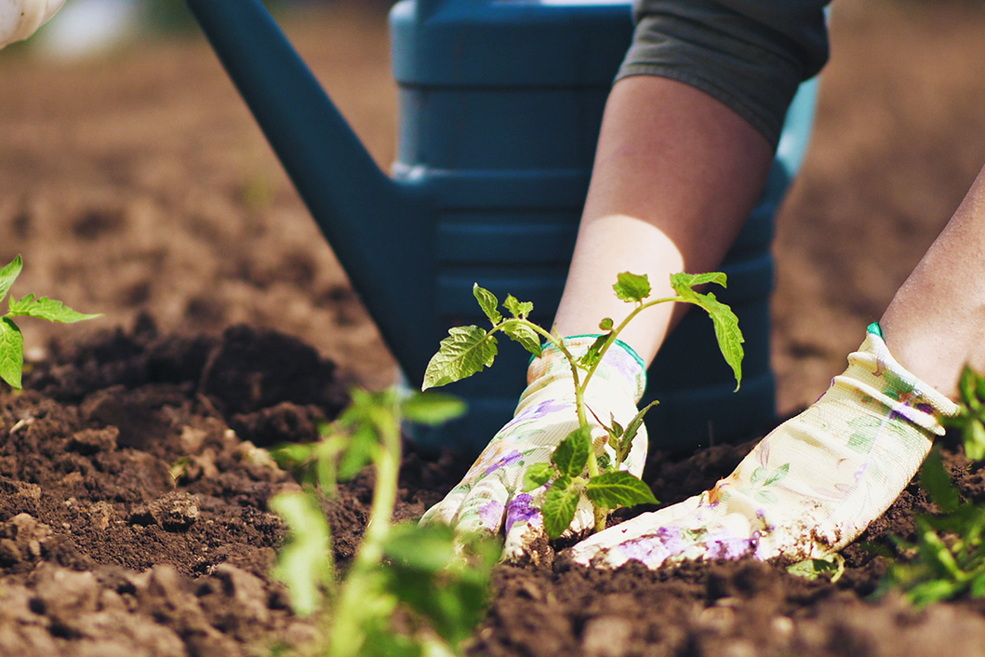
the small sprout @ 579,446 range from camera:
784 mm.
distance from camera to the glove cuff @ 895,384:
824 mm.
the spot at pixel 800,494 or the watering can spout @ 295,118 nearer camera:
The spot at pixel 800,494.
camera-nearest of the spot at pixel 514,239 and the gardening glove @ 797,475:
The gardening glove @ 797,475.
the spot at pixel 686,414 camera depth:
1134 mm.
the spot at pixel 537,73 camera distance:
1102 mm.
